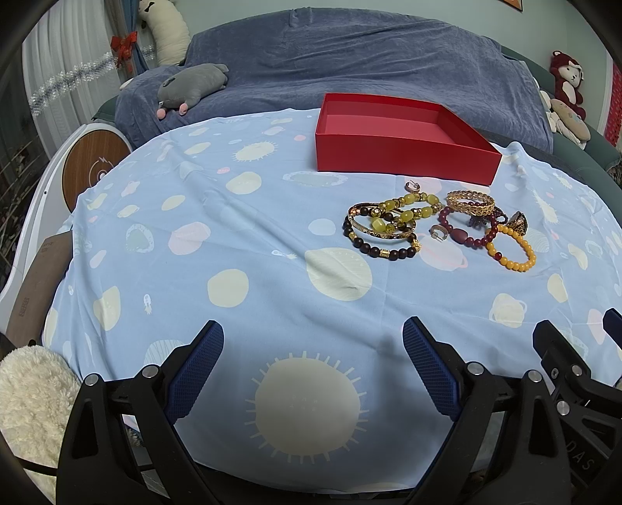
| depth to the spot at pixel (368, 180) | 0.26 metres |
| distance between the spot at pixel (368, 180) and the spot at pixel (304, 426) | 0.24 metres |
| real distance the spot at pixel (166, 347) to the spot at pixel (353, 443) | 0.14 metres |
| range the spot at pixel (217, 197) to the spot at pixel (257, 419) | 0.22 metres |
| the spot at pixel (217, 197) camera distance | 0.25 metres |
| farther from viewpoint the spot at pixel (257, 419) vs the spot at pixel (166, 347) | The spot at pixel (166, 347) |
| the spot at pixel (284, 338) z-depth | 0.14 metres |
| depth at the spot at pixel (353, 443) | 0.10 metres |
